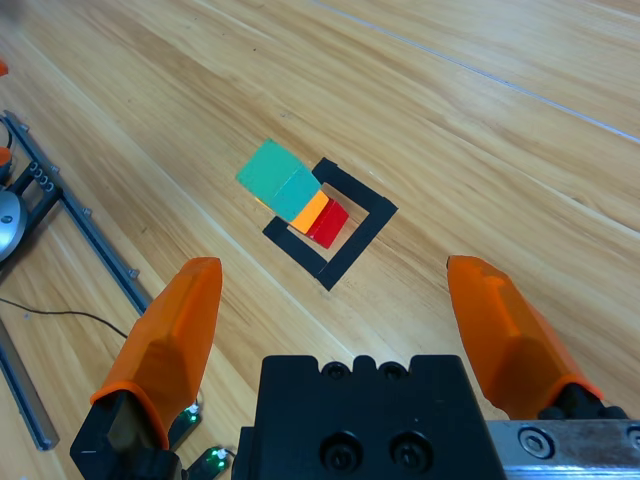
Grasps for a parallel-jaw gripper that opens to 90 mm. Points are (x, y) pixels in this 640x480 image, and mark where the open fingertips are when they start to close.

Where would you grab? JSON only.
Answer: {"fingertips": [[263, 217], [311, 159]]}

